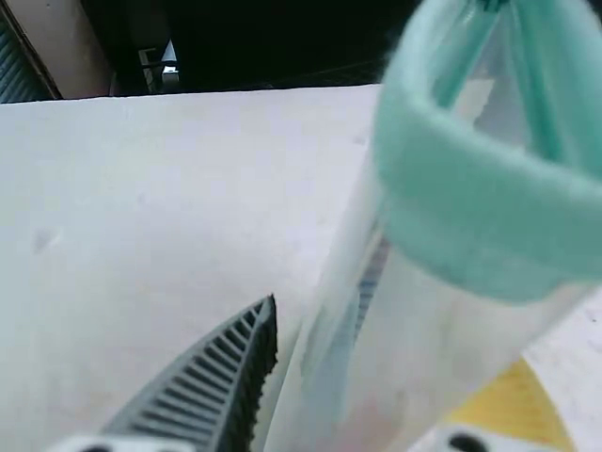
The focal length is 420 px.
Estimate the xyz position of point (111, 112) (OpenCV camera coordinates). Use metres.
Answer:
(-0.186, -0.112, 0.419)

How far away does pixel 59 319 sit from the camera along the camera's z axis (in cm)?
26.2

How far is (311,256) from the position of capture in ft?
0.985

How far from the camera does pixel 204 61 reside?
0.667 meters

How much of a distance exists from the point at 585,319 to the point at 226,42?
0.578 meters

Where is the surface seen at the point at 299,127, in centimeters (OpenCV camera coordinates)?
(-0.2, -9.6, 41.0)

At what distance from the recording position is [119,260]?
0.294 metres

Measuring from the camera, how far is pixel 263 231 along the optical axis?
1.037 ft

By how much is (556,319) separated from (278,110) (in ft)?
0.985

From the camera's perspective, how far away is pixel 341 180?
0.359 metres

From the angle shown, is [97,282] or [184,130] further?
[184,130]

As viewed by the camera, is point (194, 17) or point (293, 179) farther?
point (194, 17)

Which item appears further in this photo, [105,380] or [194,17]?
[194,17]

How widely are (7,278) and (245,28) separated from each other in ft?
1.578

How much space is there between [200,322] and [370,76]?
554 millimetres

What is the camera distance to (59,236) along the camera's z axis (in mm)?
308

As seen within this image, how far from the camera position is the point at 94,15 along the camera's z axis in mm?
1261
